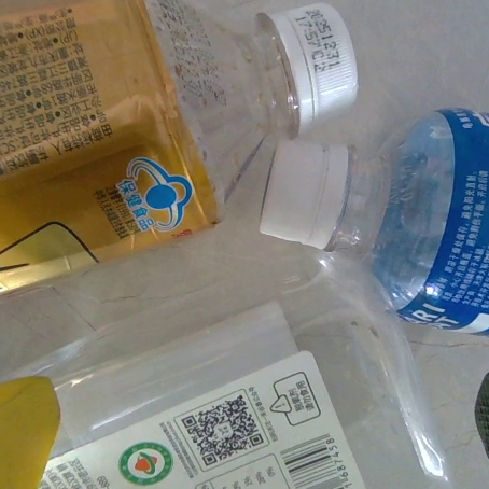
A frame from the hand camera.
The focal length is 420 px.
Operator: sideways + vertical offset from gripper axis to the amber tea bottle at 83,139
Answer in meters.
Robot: Left: 0.034 meters, then up: 0.054 meters
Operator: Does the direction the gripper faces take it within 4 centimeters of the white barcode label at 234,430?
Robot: Yes
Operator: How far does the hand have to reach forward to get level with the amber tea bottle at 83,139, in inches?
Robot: ~0.4 inches
